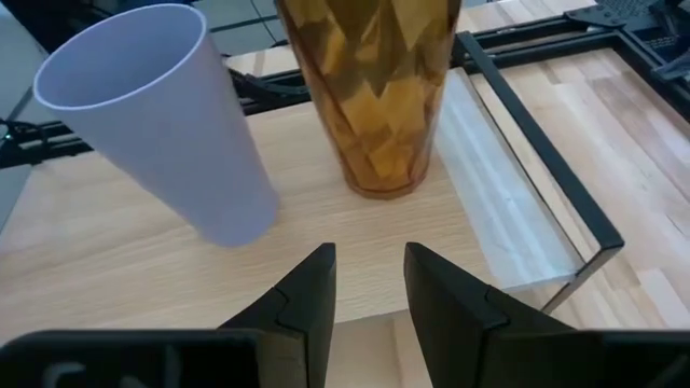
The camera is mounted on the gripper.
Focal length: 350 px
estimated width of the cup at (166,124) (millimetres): 71
